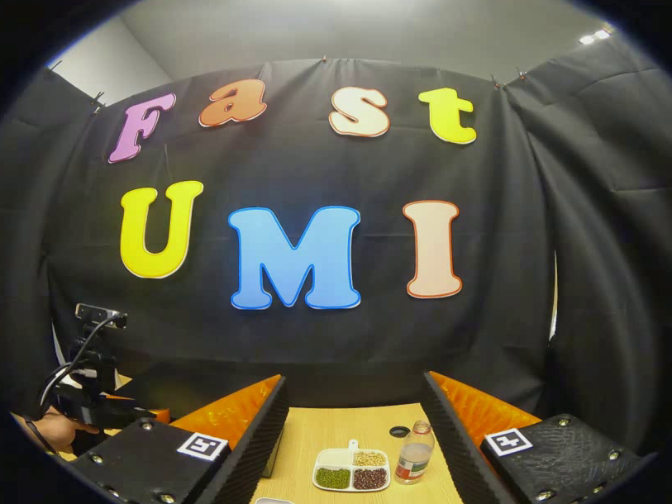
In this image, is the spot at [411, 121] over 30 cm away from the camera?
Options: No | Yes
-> Yes
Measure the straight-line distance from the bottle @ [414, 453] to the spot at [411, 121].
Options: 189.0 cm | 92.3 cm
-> 92.3 cm
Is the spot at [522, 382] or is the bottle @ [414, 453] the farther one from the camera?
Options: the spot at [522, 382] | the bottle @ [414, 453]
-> the spot at [522, 382]
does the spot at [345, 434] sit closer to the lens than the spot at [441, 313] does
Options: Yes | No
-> Yes
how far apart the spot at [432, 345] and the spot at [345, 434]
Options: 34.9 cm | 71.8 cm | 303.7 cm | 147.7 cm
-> 34.9 cm
